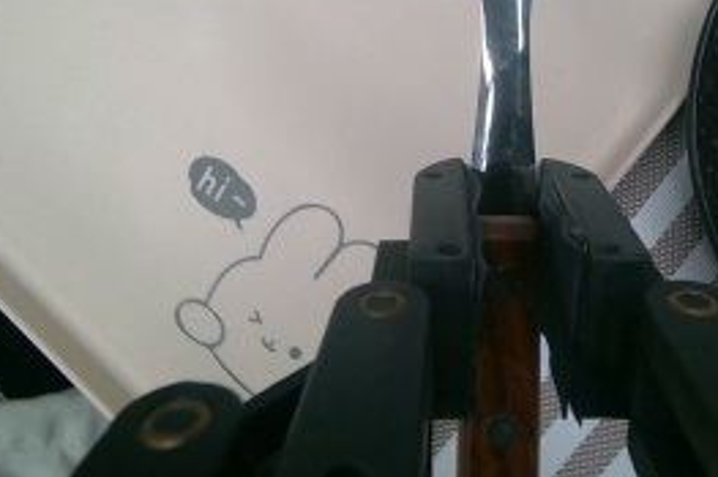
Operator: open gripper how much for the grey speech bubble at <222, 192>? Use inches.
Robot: Around 0.7 in, I'd say.
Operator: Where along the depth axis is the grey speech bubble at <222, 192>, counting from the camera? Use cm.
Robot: Approximately 22.8 cm.
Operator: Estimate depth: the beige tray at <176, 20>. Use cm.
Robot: 24.0 cm, roughly.
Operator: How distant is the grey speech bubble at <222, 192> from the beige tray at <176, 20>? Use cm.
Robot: approx 7.4 cm
